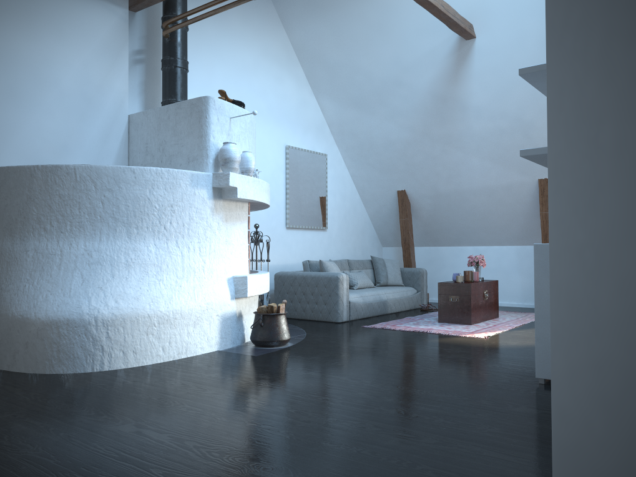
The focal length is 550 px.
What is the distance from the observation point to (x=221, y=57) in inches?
277

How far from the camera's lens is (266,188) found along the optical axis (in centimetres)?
567

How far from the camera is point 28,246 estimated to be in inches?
175

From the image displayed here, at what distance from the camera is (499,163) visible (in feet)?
25.6

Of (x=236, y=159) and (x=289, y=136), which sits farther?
(x=289, y=136)

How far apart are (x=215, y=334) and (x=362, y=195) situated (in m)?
5.11

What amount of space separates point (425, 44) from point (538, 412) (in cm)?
542

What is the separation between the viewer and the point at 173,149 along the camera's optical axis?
5303mm

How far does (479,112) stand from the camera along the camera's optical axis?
24.4 feet

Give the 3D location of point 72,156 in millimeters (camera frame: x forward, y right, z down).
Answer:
(5246, -2330, -778)

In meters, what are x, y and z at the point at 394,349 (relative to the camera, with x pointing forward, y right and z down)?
(4.95, 0.69, 0.99)

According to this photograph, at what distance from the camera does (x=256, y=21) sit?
7569 millimetres

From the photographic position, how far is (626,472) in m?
1.38

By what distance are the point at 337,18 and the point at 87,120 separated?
12.4 feet

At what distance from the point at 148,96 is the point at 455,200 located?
15.8 feet

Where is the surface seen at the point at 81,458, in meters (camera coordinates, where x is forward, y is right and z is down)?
(2.36, -1.01, 0.94)

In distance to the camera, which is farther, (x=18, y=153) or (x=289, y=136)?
(x=289, y=136)

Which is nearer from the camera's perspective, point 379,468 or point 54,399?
point 379,468

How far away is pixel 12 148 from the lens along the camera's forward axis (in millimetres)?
4823

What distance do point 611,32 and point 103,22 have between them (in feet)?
17.3

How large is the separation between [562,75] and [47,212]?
13.3 ft

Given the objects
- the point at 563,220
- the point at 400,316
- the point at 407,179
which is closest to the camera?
the point at 563,220

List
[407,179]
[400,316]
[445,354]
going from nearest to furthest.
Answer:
[445,354] < [400,316] < [407,179]
